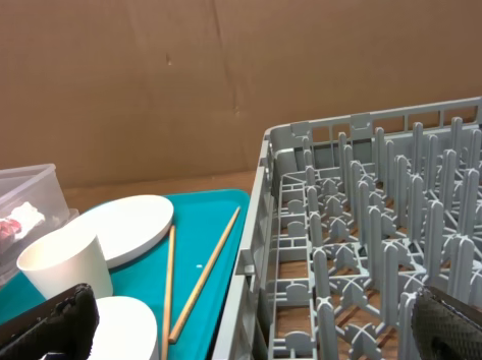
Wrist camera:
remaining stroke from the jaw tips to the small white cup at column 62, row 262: 17.9 cm
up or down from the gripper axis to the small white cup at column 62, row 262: Down
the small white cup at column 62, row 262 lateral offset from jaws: Left: 18.3 cm
